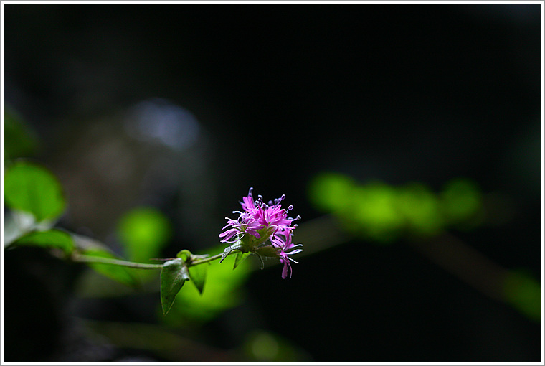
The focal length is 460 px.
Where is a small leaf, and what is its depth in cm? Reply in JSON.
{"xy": [47, 240], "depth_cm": 17.4}
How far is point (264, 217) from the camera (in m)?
0.138
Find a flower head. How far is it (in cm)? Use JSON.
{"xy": [263, 230], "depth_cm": 13.9}
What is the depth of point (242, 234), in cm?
13.7
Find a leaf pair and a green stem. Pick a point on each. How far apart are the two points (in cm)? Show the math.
Leaf pair: at (179, 278), depth ~ 13.4 cm
Green stem: at (133, 263), depth ~ 15.3 cm
Offset across the image ~ 1.9 cm
Depth offset = 15.3 - 13.4 = 1.9 cm
Distance = sqrt(offset across the image**2 + depth offset**2) = sqrt(1.9**2 + 1.9**2) = 2.7 cm
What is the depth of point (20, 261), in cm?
20.7
